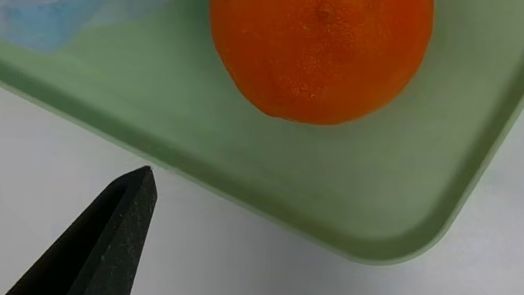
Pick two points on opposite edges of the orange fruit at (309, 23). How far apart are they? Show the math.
True span ≈ 6.9 cm
Opposite edges: (211, 23), (433, 23)
Span in pixels = 433 - 211 = 222 px
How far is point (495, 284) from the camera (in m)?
0.232
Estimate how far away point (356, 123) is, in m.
0.217
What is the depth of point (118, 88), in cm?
22.5
